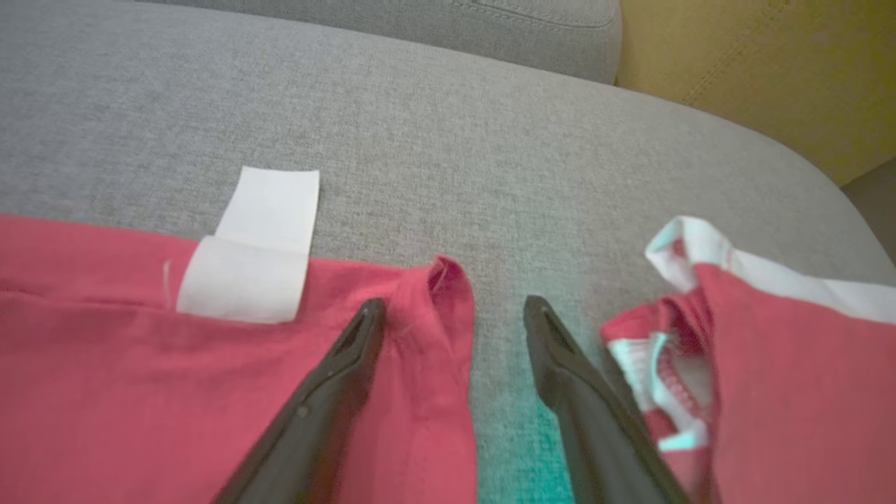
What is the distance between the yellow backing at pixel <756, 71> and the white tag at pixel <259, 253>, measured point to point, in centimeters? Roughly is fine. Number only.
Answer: 40
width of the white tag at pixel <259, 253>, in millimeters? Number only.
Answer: 29
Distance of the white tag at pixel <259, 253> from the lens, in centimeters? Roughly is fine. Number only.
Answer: 10
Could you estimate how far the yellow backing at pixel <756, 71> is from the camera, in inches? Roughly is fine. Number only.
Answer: 11
